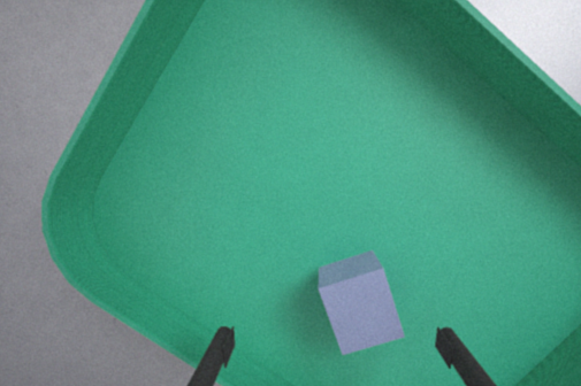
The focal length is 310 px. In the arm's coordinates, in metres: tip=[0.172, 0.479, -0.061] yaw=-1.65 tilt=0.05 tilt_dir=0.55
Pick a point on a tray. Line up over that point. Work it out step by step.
Tray: pixel (335, 153)
Going straight down, the gripper lands at: (334, 323)
Offset right in the image ≈ 0.000 m
Offset up in the image ≈ 0.077 m
Image right, in the arm's axes = (cos(yaw), sin(yaw)) = (cos(-1.65), sin(-1.65)) = (-0.079, -0.997)
Image up, in the arm's axes = (-sin(yaw), cos(yaw)) = (0.997, -0.079)
Move = offset right × image right + offset up × image up = 0.000 × (-0.079, -0.997) + 0.077 × (0.997, -0.079) = (0.077, -0.006) m
New position = tip + move = (0.172, 0.479) + (0.077, -0.006) = (0.249, 0.473) m
Distance to move = √(0.077² + (-0.006)²) = 0.077 m
Lined up before moving (within 0.02 m)? 0.077 ≥ 0.02, so no
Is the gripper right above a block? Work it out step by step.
Block: pixel (359, 302)
Going straight down, the gripper lands at: (334, 323)
Offset right in the image ≈ 0.010 m
Offset up in the image ≈ 0.010 m
Image right, in the arm's axes = (cos(yaw), sin(yaw)) = (cos(-1.65), sin(-1.65)) = (-0.079, -0.997)
Image up, in the arm's axes = (-sin(yaw), cos(yaw)) = (0.997, -0.079)
Move = offset right × image right + offset up × image up = 0.010 × (-0.079, -0.997) + 0.010 × (0.997, -0.079) = (0.009, -0.011) m
New position = tip + move = (0.172, 0.479) + (0.009, -0.011) = (0.181, 0.468) m
Distance to move = √(0.009² + (-0.011)²) = 0.014 m
Lined up (within 0.02 m)? 0.014 < 0.02, so yes
